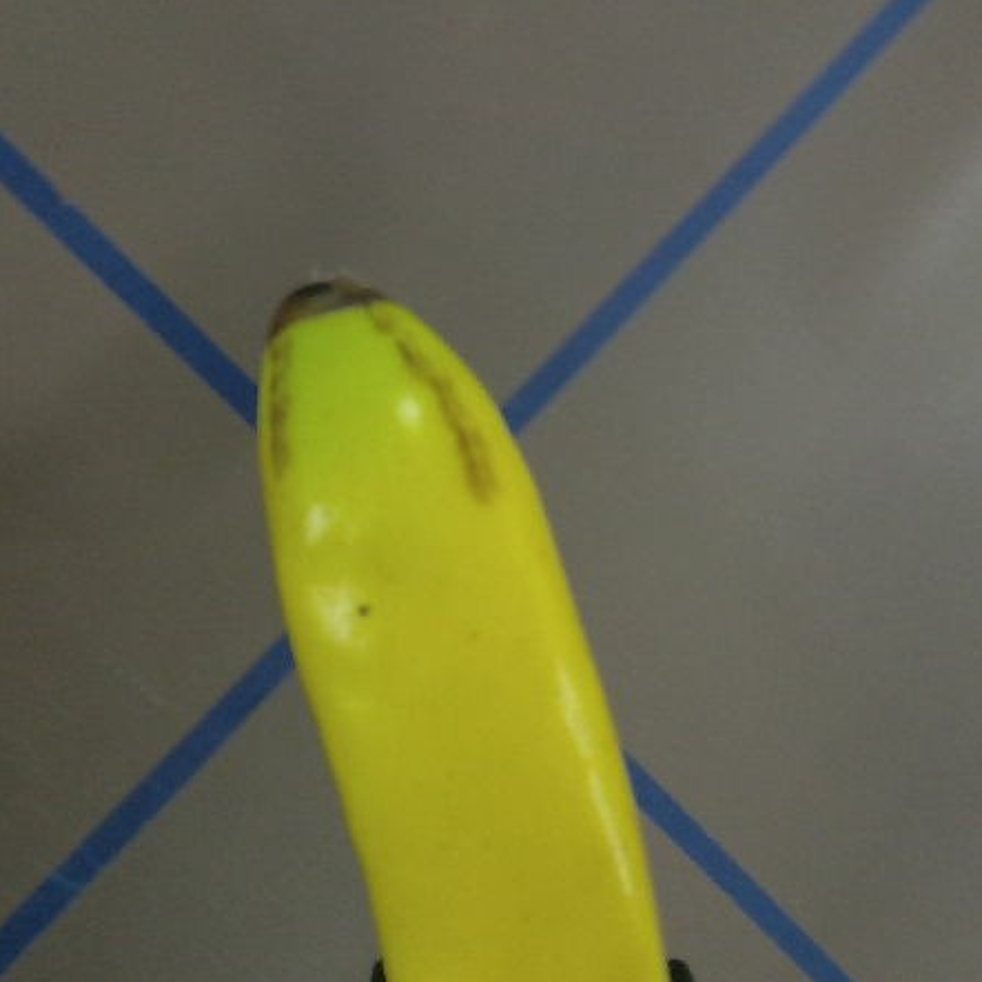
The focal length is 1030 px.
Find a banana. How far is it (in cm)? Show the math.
Location: (446, 666)
Edges: (304, 688), (575, 611)
Size in the image = sqrt((575 - 304)^2 + (688 - 611)^2) = 282 px
Real size ≈ 4.0 cm
Depth = focal length * real size / size in the image = 1030 * 4.0 / 282 = 14.6 cm
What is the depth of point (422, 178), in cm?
31.4
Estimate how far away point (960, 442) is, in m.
0.367
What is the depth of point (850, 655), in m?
0.362
